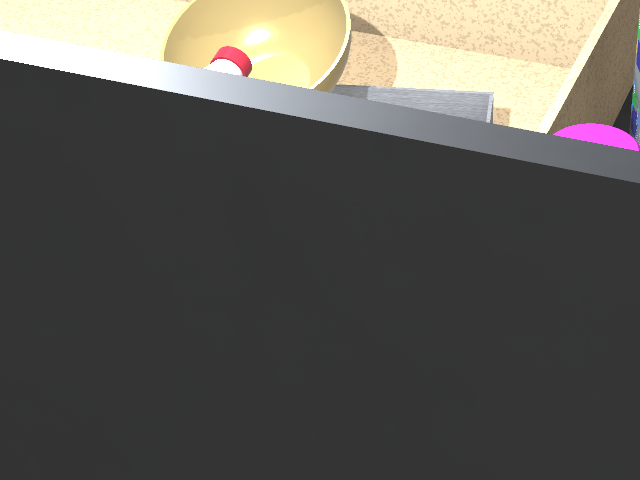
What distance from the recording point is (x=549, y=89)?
5.103 feet

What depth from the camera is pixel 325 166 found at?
0.705 metres

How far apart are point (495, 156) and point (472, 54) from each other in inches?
37.18

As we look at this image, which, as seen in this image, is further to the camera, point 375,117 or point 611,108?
point 611,108

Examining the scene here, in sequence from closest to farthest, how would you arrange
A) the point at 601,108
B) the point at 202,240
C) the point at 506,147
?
the point at 506,147, the point at 202,240, the point at 601,108

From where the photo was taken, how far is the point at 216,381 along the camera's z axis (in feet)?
2.607

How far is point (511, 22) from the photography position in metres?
1.578

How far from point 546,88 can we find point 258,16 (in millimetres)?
249

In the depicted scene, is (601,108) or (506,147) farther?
(601,108)

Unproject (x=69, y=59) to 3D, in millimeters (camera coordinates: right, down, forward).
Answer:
(-99, -71, 736)

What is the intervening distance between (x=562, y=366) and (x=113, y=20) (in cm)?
102.5

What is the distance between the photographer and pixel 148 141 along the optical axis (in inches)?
28.84

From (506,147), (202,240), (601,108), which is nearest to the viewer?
(506,147)

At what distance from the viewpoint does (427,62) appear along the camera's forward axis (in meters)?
1.597

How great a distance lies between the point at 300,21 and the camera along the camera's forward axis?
4.958ft

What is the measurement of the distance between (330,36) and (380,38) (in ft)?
0.489

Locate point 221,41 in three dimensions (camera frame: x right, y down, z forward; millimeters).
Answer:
(-80, -162, 1519)

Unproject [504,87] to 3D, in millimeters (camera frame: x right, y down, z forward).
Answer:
(155, -128, 1560)

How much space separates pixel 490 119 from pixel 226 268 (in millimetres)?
735

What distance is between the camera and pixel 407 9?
1.610 metres

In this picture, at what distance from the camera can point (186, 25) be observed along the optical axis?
1500 millimetres

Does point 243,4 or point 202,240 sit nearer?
point 202,240

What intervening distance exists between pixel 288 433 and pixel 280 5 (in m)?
0.769
